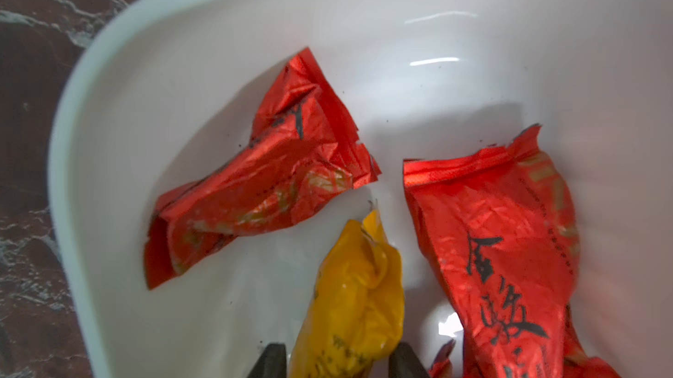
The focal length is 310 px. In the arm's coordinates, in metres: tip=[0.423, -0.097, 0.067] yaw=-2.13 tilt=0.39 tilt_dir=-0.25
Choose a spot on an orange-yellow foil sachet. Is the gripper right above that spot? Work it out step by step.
Orange-yellow foil sachet: pixel (351, 332)
Where the gripper would land: (336, 355)
Gap right in the image ≈ 0.005 m
Gap up in the image ≈ 0.011 m
Image right, in the arm's axes = (cos(yaw), sin(yaw)) = (cos(-2.13), sin(-2.13)) = (-0.531, -0.848)
Image up, in the arm's axes = (-sin(yaw), cos(yaw)) = (0.848, -0.531)
Move = gap right * image right + gap up * image up = 0.005 * (-0.531, -0.848) + 0.011 * (0.848, -0.531) = (0.007, -0.010) m
Target = tip + move = (0.423, -0.097) + (0.007, -0.010) = (0.430, -0.107) m
Length of the move = sqrt(0.007^2 + (-0.010)^2) = 0.012 m
Lined up (within 0.02 m)? 0.012 < 0.02, so yes
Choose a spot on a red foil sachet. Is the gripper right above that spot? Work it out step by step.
Red foil sachet: pixel (304, 160)
Where the gripper would land: (336, 355)
Gap right in the image ≈ -0.014 m
Gap up in the image ≈ 0.055 m
Image right, in the arm's axes = (cos(yaw), sin(yaw)) = (cos(-2.13), sin(-2.13)) = (-0.531, -0.848)
Image up, in the arm's axes = (-sin(yaw), cos(yaw)) = (0.848, -0.531)
Move = gap right * image right + gap up * image up = -0.014 * (-0.531, -0.848) + 0.055 * (0.848, -0.531) = (0.054, -0.017) m
Target = tip + move = (0.423, -0.097) + (0.054, -0.017) = (0.477, -0.114) m
Length of the move = sqrt(0.054^2 + (-0.017)^2) = 0.057 m
Lined up (within 0.02 m)? 0.057 >= 0.02, so no
